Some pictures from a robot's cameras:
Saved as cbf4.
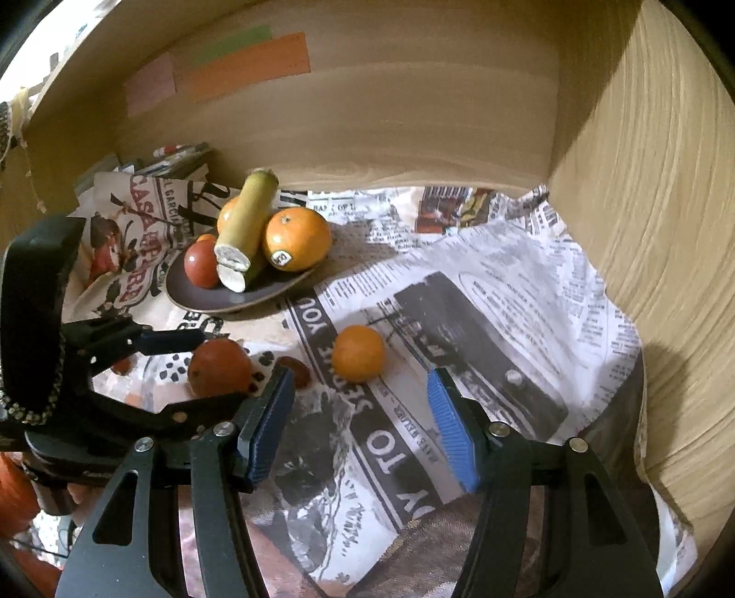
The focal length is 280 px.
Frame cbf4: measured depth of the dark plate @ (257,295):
9.7 inches.
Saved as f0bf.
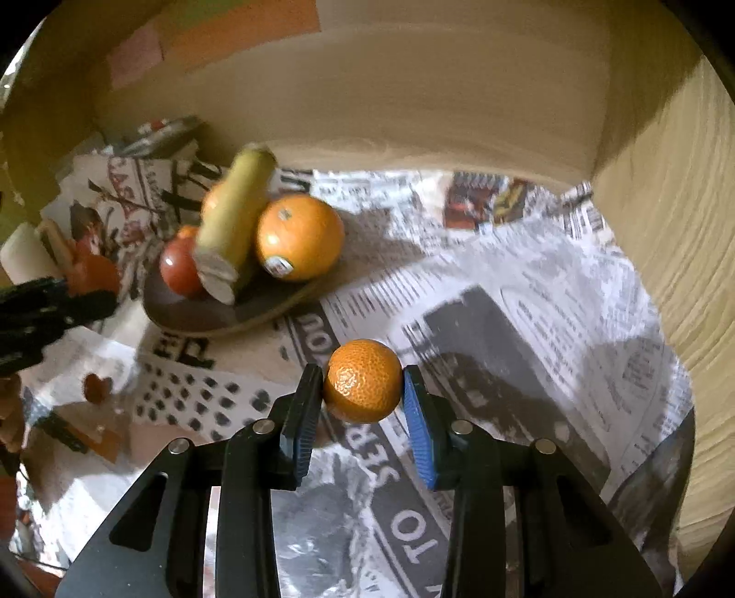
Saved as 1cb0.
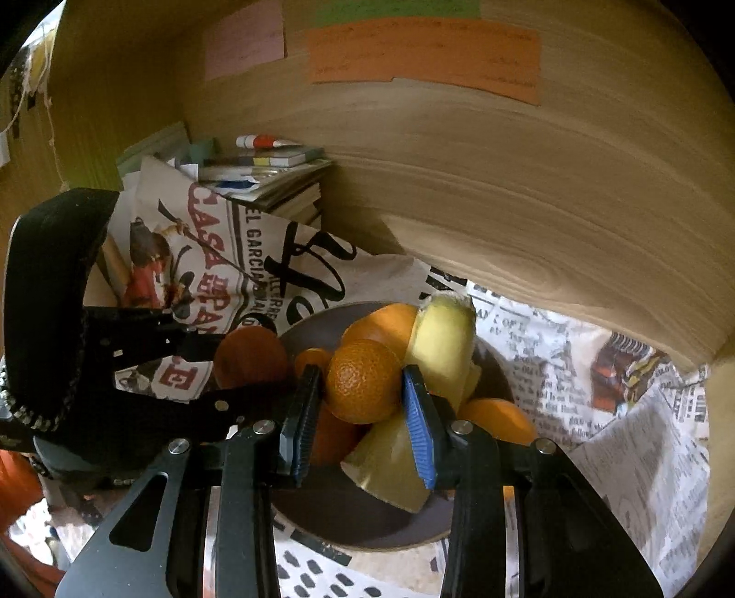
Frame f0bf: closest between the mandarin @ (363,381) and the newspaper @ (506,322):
The mandarin.
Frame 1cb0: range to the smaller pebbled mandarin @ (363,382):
4.2 inches.
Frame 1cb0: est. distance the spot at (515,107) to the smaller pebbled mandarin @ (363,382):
8.5 inches.
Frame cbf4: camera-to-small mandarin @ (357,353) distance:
6.7 inches.
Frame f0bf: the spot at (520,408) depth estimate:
5.5 inches.
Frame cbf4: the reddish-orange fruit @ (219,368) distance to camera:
6.3 inches.
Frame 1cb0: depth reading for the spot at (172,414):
3.8 inches.
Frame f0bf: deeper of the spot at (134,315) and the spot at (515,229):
The spot at (515,229).
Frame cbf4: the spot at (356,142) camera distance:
13.2 inches.
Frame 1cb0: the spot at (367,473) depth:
4.5 inches.
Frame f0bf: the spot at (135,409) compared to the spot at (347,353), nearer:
The spot at (347,353).
